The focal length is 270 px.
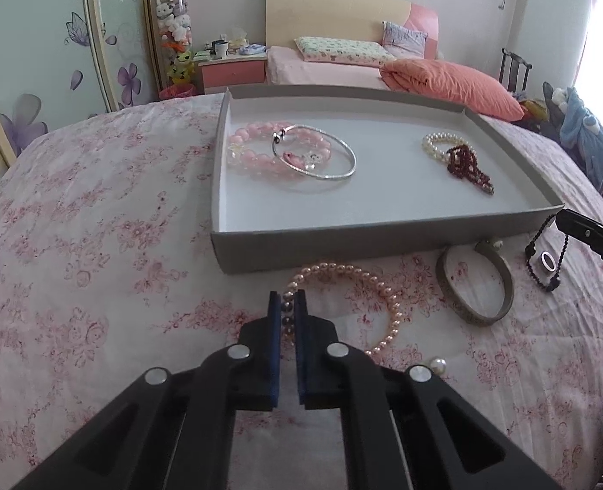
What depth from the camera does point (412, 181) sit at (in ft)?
0.700

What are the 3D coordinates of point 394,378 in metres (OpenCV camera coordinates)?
(0.028, 0.039, 0.069)

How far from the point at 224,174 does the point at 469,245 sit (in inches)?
7.44

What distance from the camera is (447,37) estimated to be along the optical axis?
1.652 meters

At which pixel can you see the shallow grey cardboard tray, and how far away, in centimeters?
[332,246], 14.0 centimeters

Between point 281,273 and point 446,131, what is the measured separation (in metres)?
0.294

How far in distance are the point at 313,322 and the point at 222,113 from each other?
20.0cm

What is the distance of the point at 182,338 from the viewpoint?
0.122 metres

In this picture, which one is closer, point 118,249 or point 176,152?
point 118,249

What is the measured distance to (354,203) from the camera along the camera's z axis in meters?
0.189

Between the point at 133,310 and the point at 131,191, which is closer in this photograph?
the point at 133,310

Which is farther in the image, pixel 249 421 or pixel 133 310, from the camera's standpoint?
pixel 133 310

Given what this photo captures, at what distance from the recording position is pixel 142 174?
0.652ft

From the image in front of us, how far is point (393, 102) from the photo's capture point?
0.283 metres

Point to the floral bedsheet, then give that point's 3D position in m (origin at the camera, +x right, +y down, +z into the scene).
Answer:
(71,255), at (-0.168, 0.010, 0.141)

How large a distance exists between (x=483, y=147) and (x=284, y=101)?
263mm

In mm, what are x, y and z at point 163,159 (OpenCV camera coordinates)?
(-126, -78, 213)

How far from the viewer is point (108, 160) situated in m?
0.211

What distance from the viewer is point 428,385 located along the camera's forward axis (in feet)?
0.192

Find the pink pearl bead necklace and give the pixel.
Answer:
[375, 298]
